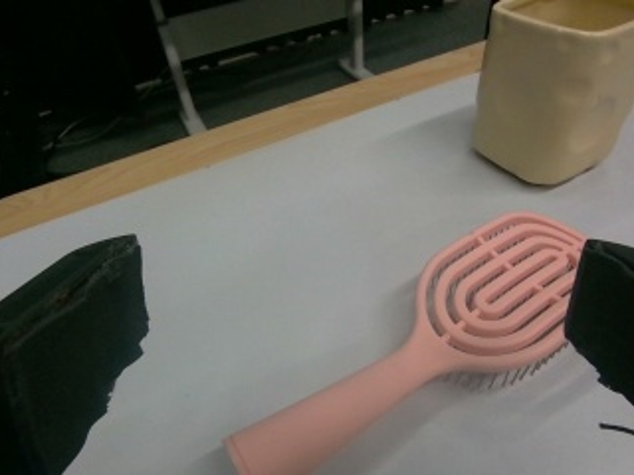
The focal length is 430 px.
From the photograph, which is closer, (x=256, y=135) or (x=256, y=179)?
(x=256, y=179)

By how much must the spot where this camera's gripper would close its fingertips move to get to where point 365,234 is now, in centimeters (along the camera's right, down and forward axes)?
(2.4, -1.0, 18.2)

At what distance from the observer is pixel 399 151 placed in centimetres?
36.3

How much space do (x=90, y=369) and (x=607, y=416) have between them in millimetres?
220

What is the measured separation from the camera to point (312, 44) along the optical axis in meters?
2.168

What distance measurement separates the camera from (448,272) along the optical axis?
0.725 ft

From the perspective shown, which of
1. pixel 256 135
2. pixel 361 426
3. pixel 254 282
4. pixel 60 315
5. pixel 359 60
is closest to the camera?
pixel 60 315

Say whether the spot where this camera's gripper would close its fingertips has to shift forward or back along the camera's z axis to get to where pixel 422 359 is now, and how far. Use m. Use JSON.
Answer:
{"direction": "forward", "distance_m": 0.085}

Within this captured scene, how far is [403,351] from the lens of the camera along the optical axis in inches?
7.95

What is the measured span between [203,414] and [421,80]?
42.7 centimetres

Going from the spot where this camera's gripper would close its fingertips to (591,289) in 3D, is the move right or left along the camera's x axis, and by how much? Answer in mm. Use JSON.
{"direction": "right", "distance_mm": 44}

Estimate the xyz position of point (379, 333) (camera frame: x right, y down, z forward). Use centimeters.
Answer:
(3.4, 5.3, 23.8)

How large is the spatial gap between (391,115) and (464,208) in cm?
14.3

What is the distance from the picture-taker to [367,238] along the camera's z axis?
0.292m

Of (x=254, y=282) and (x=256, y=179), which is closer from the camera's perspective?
(x=254, y=282)

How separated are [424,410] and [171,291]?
166 millimetres

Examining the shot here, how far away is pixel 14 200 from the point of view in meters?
0.396

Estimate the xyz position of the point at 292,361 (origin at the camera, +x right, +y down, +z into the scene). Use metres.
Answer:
(-0.013, 0.066, 0.231)

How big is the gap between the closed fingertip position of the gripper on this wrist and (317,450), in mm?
97

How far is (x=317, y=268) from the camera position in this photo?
0.909 feet

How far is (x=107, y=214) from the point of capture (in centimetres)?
33.5

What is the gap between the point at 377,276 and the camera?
0.877 ft

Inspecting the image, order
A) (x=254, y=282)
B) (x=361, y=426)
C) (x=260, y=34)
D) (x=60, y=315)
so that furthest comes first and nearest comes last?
(x=260, y=34) → (x=254, y=282) → (x=361, y=426) → (x=60, y=315)

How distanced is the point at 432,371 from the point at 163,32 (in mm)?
1552

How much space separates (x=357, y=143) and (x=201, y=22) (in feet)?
4.564

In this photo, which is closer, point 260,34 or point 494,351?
point 494,351

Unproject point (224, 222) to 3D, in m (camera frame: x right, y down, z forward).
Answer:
(-0.068, -0.011, 0.317)
